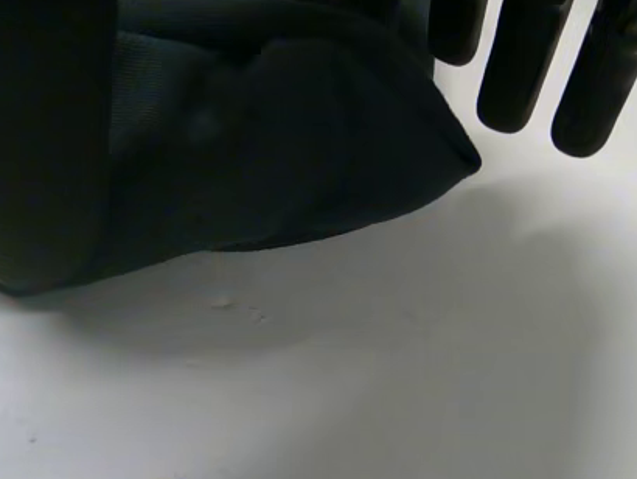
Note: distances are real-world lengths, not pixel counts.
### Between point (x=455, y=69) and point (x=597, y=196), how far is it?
approx 8.5 centimetres

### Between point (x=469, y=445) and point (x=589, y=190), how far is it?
approx 12.1 centimetres

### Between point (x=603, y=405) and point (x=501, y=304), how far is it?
approx 3.2 centimetres

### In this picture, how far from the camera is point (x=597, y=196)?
Roughly 20.0 centimetres.

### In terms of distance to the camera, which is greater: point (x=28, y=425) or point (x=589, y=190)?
Probably point (x=589, y=190).

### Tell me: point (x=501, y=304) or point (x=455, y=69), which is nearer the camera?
Looks like point (x=501, y=304).

